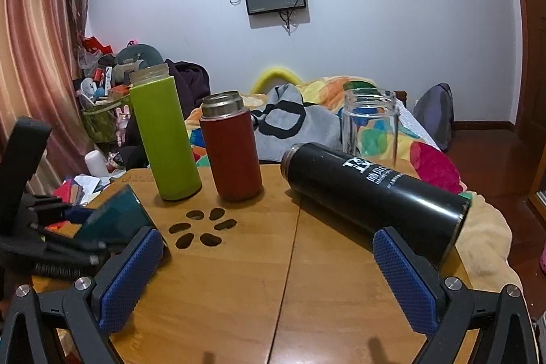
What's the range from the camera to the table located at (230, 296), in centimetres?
Approximately 18.2 centimetres.
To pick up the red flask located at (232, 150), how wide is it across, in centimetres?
Close to 5.9 centimetres.
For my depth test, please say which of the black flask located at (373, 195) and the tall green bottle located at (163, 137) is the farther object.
The tall green bottle.
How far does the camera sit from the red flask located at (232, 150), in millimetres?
It's about 284 millimetres away.
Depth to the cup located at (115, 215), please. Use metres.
About 0.189 metres.
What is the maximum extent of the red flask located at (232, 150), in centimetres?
13.3 centimetres, roughly.
